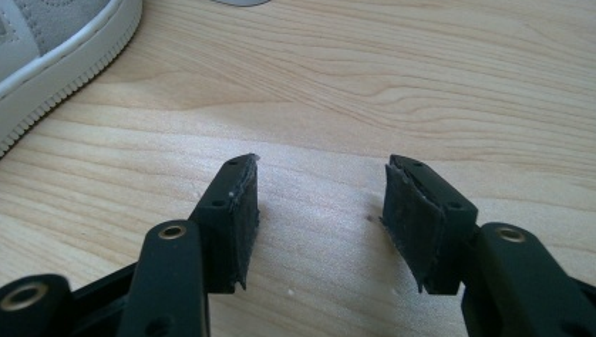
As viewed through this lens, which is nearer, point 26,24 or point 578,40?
point 26,24

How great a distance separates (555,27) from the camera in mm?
162

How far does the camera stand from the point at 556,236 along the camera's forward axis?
0.106 m

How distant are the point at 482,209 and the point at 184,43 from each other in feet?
0.497

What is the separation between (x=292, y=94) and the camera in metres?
0.137

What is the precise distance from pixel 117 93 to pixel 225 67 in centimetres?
4.9

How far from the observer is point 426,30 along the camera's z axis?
0.160 meters

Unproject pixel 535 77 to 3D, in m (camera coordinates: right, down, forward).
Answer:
(0.111, -0.043, 0.144)

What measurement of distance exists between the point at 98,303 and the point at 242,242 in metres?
0.032

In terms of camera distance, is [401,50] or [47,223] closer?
[47,223]

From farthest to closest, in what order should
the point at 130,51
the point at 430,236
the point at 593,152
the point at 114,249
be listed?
the point at 130,51 > the point at 593,152 > the point at 114,249 > the point at 430,236

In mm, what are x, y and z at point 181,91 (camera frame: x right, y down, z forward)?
(-52, -34, 137)

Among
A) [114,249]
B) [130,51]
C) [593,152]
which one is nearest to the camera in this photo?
[114,249]

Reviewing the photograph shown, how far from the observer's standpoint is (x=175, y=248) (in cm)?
6.2

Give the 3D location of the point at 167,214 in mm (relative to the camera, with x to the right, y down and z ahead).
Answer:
(-46, 16, 109)

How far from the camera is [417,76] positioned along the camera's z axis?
5.64 inches

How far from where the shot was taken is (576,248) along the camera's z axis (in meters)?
0.104

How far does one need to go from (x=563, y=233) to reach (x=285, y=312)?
9.9cm

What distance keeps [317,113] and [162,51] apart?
0.274 ft

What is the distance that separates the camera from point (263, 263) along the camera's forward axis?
101mm

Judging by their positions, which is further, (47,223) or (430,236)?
(47,223)

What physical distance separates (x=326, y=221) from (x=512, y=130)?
89 mm

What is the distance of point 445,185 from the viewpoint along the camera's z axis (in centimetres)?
7.3
